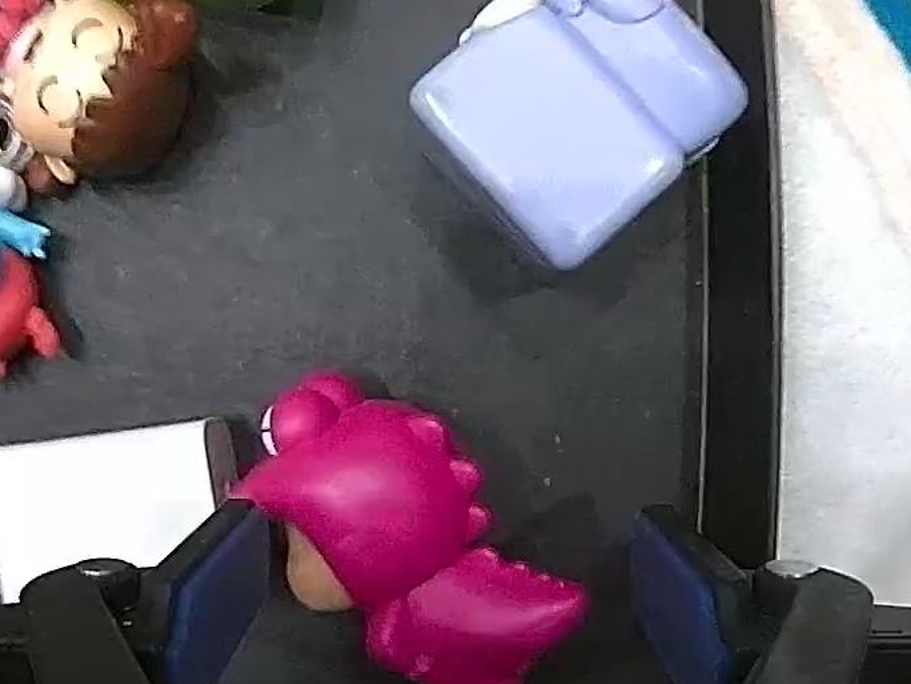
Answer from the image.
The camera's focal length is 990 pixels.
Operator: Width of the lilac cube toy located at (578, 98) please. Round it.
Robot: ~4 cm
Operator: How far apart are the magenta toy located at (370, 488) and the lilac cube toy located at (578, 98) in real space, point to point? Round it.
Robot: ~7 cm
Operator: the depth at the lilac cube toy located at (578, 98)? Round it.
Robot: ~15 cm
